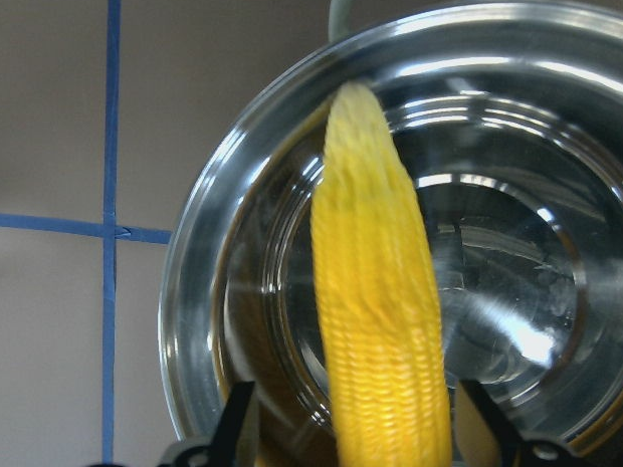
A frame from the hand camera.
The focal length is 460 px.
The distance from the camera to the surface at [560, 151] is 21 centimeters.
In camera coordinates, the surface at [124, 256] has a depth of 34 centimeters.
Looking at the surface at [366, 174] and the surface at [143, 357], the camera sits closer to the surface at [366, 174].
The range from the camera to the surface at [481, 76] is 17 centimeters.
